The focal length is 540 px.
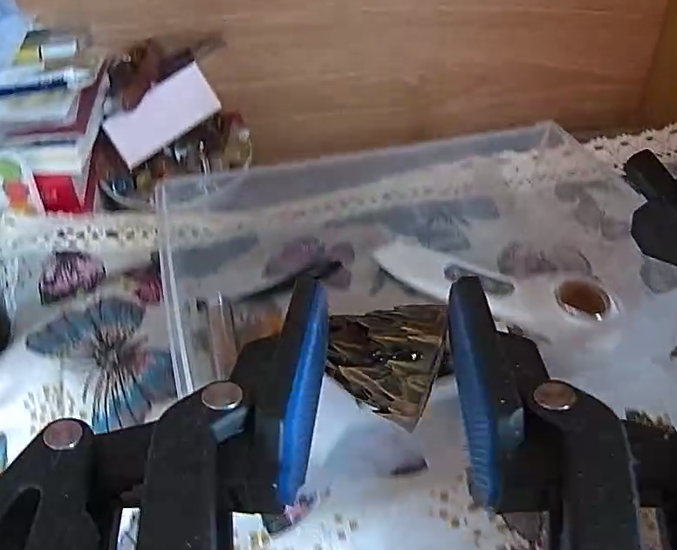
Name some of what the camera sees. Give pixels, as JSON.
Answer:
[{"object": "clear plastic box", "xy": [356, 173]}]

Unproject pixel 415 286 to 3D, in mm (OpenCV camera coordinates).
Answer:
(44, 7, 307)

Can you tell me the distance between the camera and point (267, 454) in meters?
0.077

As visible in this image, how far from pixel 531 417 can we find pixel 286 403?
1.49 inches

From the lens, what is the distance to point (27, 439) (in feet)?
0.766

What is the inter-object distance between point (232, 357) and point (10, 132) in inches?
6.63

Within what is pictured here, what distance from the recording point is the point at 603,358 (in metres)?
0.276

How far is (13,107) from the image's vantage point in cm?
23.3

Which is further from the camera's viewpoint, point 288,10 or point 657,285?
point 288,10

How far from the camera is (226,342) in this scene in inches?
11.23

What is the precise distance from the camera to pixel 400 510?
22.4cm

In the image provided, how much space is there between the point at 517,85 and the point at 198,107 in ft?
0.949

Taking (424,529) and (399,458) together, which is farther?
(399,458)

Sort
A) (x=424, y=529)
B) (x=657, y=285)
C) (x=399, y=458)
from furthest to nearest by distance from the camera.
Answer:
(x=657, y=285) → (x=399, y=458) → (x=424, y=529)

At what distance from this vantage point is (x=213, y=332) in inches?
11.44

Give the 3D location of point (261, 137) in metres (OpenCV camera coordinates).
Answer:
(-0.063, -0.108, 0.412)

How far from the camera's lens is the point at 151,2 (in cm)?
31.5

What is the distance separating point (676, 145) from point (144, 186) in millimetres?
447
